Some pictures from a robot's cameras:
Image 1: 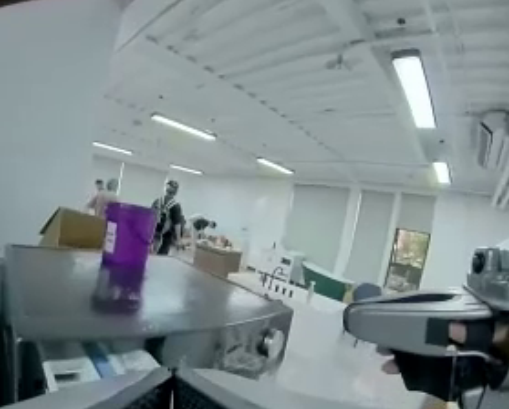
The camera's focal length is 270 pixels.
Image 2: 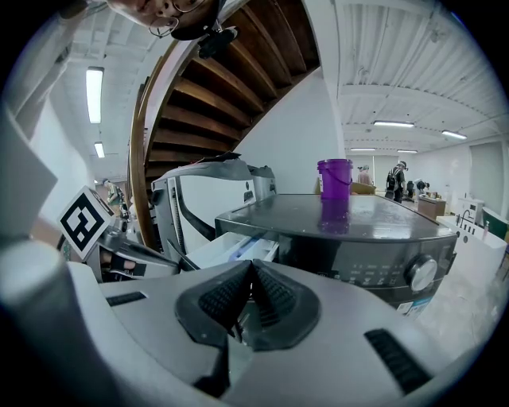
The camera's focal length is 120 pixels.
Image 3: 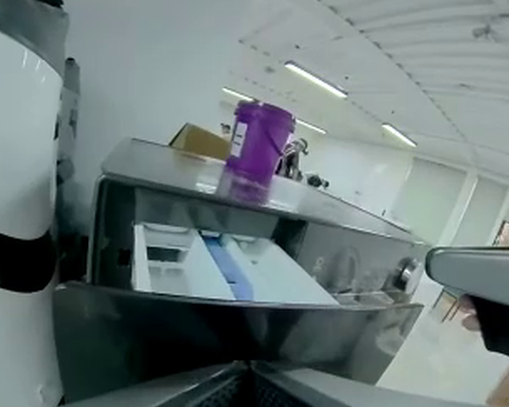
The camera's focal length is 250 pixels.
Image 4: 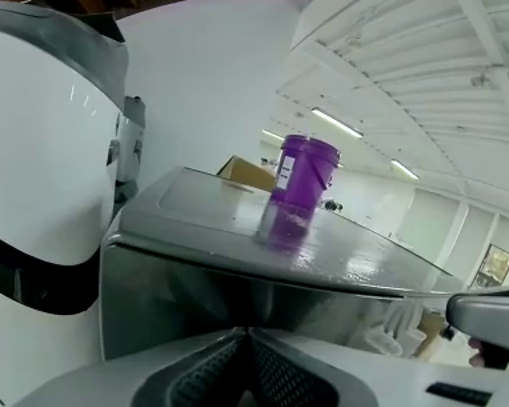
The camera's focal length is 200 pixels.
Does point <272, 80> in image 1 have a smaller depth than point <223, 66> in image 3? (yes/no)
No
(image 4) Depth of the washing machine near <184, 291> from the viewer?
Around 0.09 meters
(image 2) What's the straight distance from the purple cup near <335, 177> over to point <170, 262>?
Around 0.60 meters
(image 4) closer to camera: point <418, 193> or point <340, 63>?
Point <340, 63>
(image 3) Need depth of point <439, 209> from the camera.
Around 4.88 meters
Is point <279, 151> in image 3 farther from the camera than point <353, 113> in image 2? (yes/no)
No
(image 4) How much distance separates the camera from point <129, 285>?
Around 0.08 meters
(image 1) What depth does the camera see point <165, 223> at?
Around 3.56 meters
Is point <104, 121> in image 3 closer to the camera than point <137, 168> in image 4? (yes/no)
No
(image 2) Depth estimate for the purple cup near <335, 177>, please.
Around 0.46 meters
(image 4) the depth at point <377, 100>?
Around 2.65 meters
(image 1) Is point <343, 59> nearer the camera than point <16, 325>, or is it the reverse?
Point <16, 325>
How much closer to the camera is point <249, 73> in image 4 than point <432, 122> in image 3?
2.46 meters
